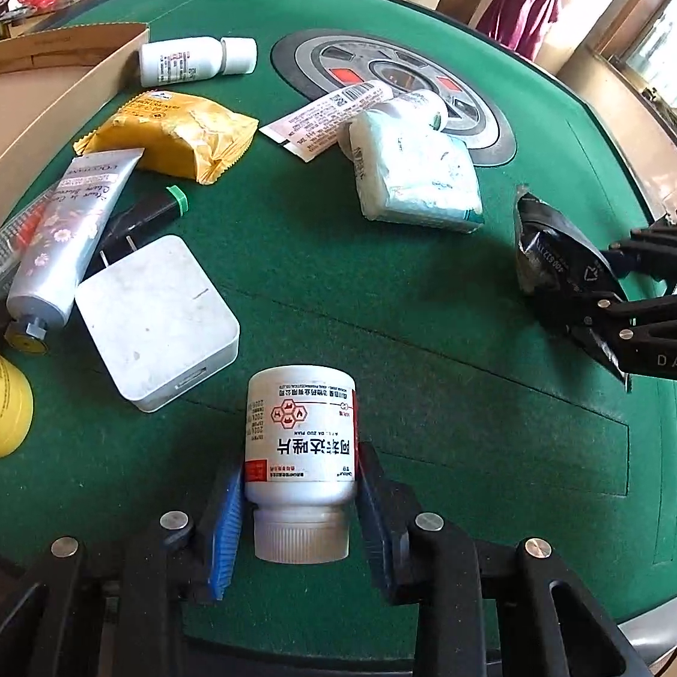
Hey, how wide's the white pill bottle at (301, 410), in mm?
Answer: 32
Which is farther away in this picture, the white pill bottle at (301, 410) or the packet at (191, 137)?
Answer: packet
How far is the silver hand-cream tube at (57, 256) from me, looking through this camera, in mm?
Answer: 112
